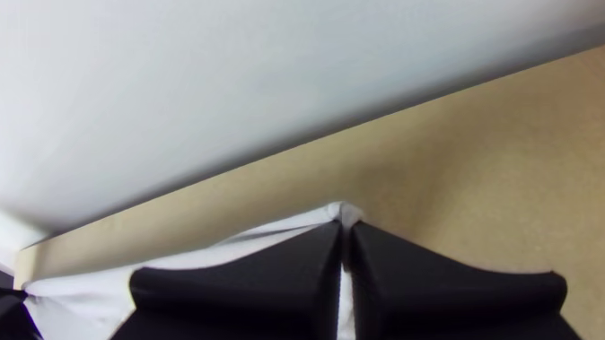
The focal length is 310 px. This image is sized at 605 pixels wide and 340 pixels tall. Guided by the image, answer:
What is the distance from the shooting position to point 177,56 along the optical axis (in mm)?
186

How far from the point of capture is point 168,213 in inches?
10.07

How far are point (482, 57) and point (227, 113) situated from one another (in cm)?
20.7

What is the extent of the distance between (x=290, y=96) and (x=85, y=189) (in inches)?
10.97

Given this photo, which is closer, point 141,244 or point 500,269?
point 500,269

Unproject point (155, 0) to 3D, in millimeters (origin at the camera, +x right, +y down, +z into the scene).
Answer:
(-92, -98, 150)

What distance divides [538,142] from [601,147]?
0.045 meters

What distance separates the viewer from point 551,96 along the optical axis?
147mm

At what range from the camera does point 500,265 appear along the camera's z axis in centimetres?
12.6

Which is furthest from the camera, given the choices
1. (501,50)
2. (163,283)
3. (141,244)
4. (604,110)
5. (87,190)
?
(87,190)

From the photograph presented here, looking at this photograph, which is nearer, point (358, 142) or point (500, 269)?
point (500, 269)

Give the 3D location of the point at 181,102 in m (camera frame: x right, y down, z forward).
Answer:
(-0.094, -0.049, 0.221)

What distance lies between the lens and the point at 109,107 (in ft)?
0.699

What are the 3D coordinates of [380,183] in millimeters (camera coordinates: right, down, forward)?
(46, 8, 180)

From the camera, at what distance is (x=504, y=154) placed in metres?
0.150

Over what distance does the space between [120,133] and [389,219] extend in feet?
0.755

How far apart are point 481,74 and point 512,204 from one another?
0.134 m

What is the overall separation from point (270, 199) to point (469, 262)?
0.436 ft

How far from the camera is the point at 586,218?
11.0cm

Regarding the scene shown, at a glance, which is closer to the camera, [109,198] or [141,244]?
[141,244]

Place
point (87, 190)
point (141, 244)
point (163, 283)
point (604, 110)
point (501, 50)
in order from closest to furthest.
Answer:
point (163, 283) < point (604, 110) < point (501, 50) < point (141, 244) < point (87, 190)

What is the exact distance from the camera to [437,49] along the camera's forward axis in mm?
196

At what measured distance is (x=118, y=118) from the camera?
22.5cm
